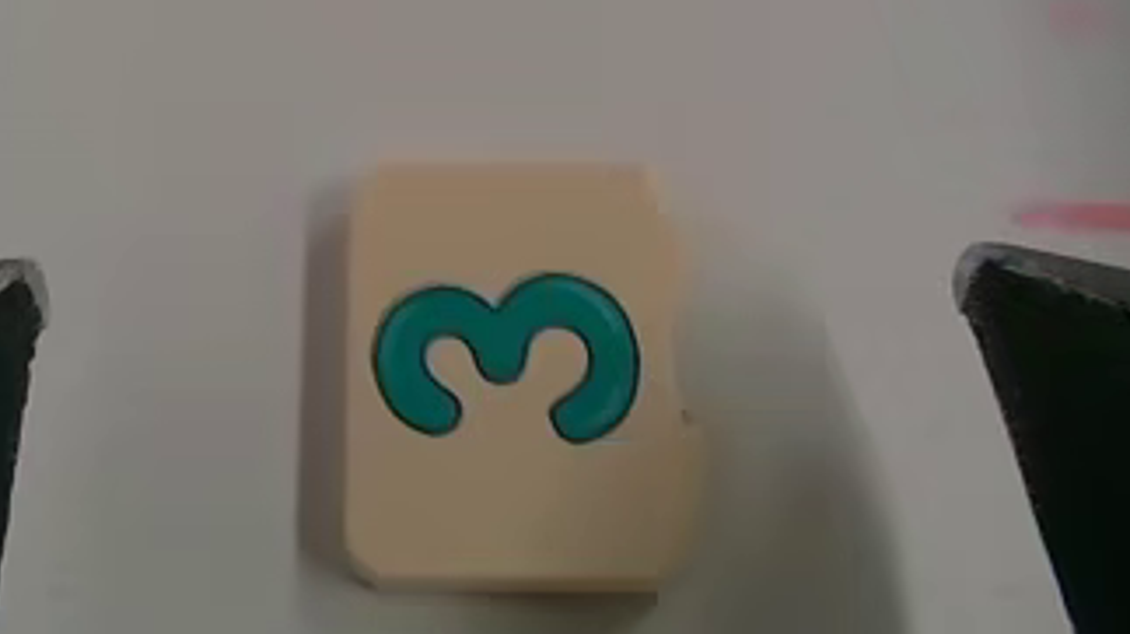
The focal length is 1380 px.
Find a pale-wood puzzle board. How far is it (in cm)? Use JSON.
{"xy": [523, 439], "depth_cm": 11.2}
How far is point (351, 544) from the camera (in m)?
0.109
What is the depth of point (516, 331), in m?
0.116
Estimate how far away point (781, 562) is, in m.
0.118
